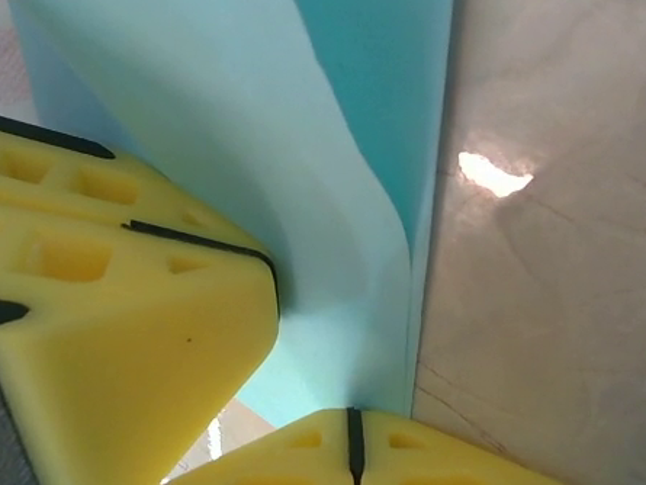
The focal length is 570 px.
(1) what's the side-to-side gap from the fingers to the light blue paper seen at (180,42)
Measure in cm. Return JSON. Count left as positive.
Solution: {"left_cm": 2.5}
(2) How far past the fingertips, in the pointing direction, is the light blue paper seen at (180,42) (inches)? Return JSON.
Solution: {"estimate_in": 0.6}
